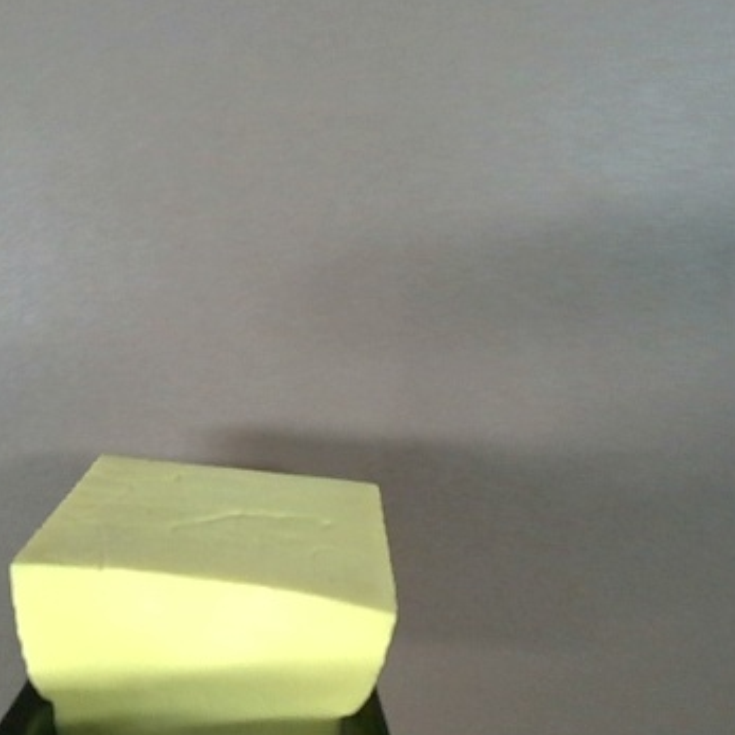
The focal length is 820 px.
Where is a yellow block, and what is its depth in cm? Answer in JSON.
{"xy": [206, 611], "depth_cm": 13.1}
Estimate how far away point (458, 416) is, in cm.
23.4
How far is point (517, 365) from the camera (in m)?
0.230
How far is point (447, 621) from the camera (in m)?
0.246
